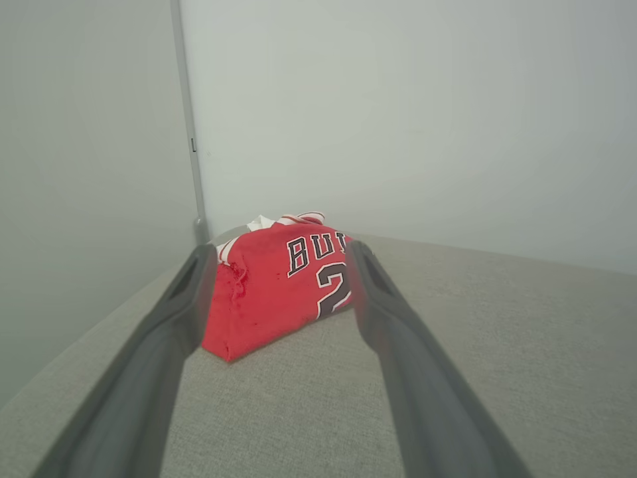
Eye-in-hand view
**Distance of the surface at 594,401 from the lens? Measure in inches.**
10.4 inches.

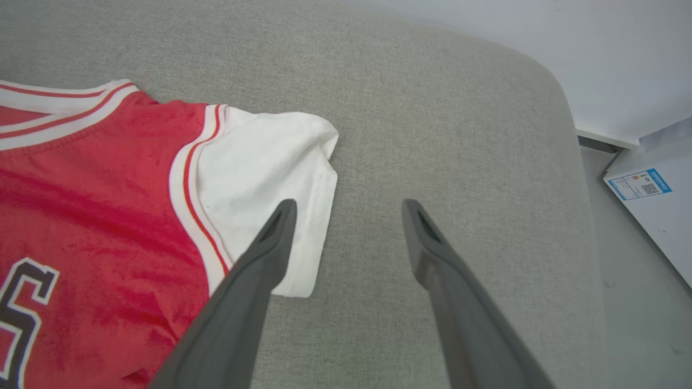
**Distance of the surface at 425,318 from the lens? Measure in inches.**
7.7 inches.

